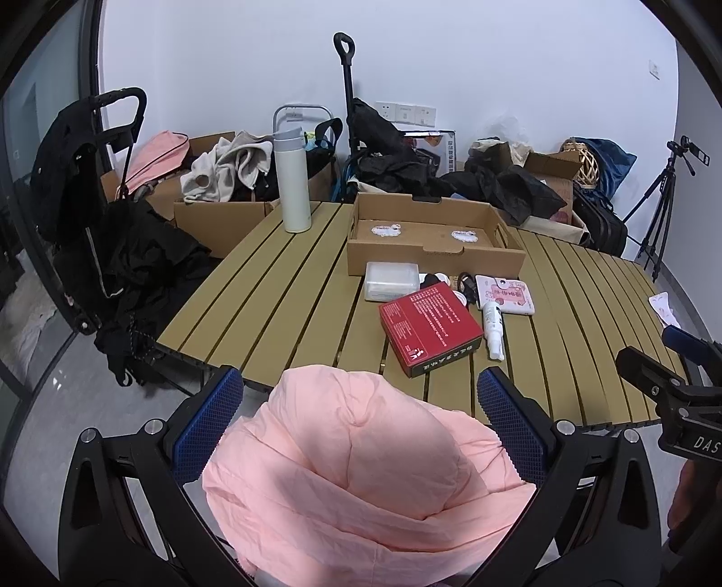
front-most of the pink jacket at (361,479), the red box at (431,330): the pink jacket
estimated width of the white thermos at (292,181): 6 cm
range to the white spray bottle at (494,330): 35 cm
camera-to-slatted wooden table at (279,294) distance: 45 cm
